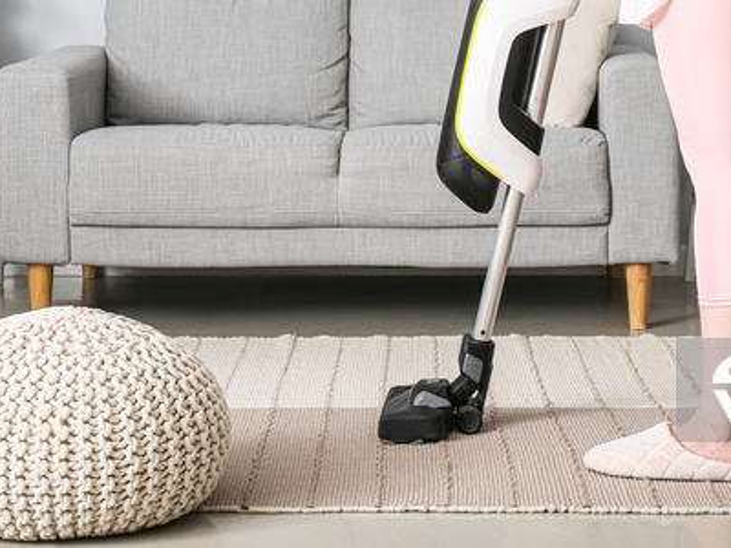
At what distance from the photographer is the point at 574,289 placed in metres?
3.57

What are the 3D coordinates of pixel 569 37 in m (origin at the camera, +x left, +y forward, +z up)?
(-0.47, 3.20, 0.54)

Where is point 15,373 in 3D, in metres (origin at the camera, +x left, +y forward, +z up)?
(0.40, 1.59, -0.11)

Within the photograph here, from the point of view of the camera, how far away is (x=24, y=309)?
3294 mm

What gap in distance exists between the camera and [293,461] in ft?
6.41

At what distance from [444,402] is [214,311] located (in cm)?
130

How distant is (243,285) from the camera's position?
3.64 meters

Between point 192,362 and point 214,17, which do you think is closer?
point 192,362

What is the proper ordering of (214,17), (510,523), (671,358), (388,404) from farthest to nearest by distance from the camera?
(214,17) > (671,358) > (388,404) > (510,523)

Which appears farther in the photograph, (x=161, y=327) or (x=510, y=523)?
(x=161, y=327)

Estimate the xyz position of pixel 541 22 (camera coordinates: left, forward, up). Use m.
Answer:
(-0.24, 1.87, 0.34)

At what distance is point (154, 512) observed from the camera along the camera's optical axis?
1641 mm

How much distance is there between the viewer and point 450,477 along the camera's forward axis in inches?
73.6

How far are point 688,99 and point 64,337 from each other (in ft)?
2.67

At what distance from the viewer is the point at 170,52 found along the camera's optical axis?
11.5 feet

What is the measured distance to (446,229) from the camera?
3.02 metres

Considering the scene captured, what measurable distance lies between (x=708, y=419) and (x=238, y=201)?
143 centimetres

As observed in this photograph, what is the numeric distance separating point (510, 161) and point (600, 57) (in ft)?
4.51

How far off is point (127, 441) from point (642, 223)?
5.52 feet

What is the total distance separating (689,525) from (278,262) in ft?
5.01

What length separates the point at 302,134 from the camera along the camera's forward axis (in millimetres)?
3075

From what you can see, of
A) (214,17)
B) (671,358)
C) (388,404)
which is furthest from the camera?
(214,17)

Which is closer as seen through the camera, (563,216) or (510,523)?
(510,523)
